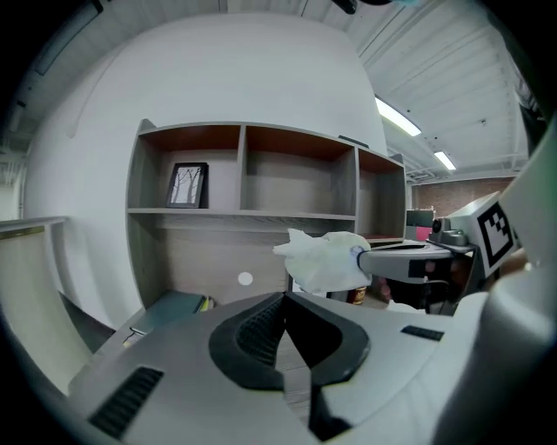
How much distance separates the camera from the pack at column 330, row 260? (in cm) 14.5
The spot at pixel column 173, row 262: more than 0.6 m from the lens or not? No
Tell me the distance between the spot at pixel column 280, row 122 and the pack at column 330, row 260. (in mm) 478
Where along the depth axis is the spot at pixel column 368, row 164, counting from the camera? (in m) 0.409
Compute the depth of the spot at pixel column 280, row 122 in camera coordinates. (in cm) 39.6
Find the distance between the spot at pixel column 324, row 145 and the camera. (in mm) 334
